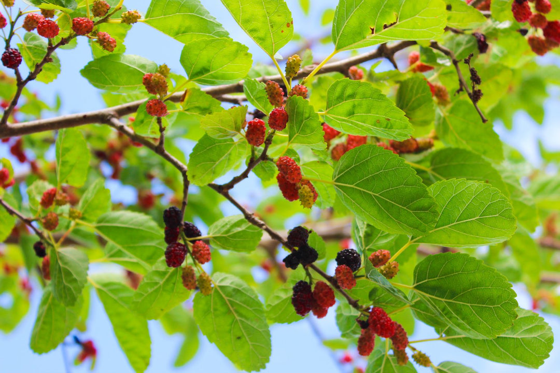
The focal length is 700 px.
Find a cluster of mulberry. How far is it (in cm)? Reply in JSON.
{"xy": [383, 331], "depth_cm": 37.5}
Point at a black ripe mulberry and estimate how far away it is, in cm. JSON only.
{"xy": [302, 298], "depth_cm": 38.7}
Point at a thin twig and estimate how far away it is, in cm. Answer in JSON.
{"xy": [460, 76], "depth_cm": 43.8}
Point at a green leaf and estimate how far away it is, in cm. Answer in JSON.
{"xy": [514, 343], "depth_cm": 37.9}
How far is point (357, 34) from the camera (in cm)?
37.1
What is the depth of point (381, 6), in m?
0.36
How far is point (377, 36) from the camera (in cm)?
36.8
